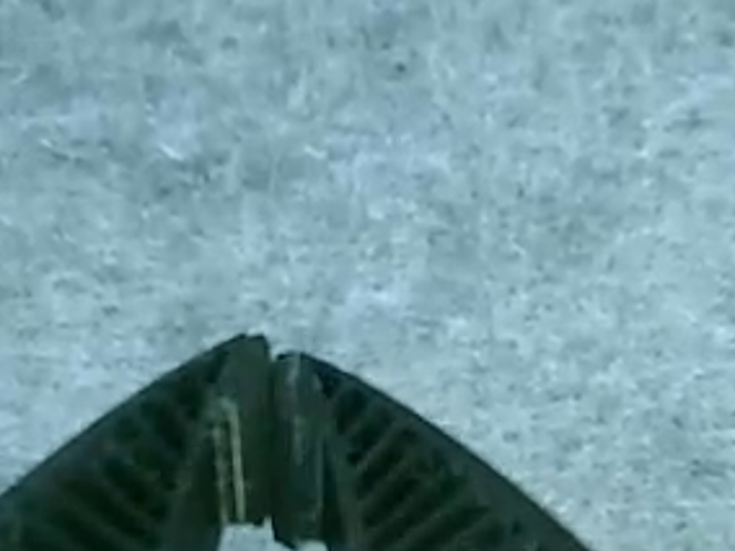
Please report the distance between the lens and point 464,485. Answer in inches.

Approx. 4.1in.

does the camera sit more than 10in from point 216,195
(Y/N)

N.

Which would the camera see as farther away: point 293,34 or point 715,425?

Point 715,425.

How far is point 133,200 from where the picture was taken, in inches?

Approx. 5.5in.

